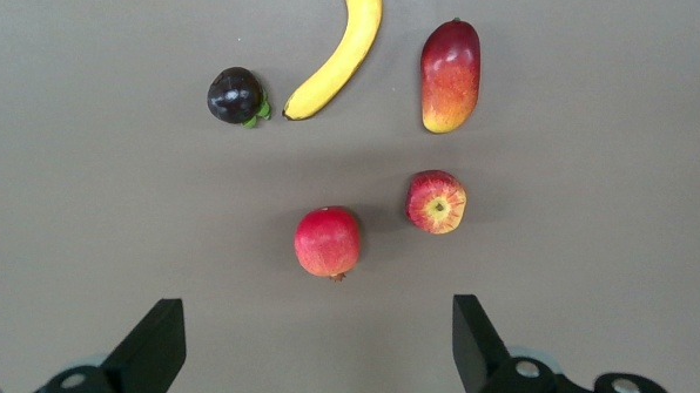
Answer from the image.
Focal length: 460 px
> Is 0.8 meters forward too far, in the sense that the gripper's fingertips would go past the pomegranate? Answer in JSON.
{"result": true}
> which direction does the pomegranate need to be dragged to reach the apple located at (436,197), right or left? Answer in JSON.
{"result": "right"}
